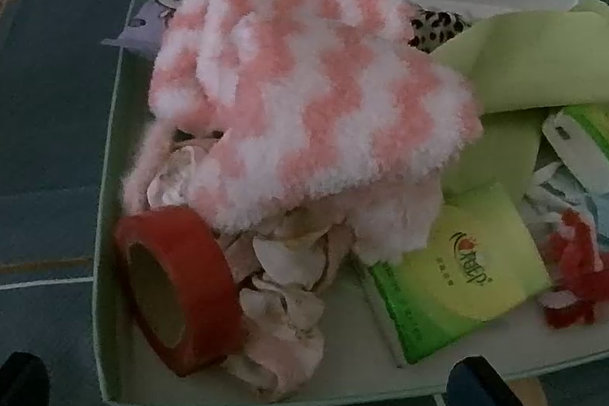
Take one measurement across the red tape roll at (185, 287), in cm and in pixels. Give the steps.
Real size ≈ 4.8 cm
Edges: (153, 210), (206, 367)
Size in the image = √((206 − 153)² + (367 − 210)²) = 166 px
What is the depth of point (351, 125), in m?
0.108
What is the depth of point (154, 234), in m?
0.130
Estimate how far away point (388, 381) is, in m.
0.158
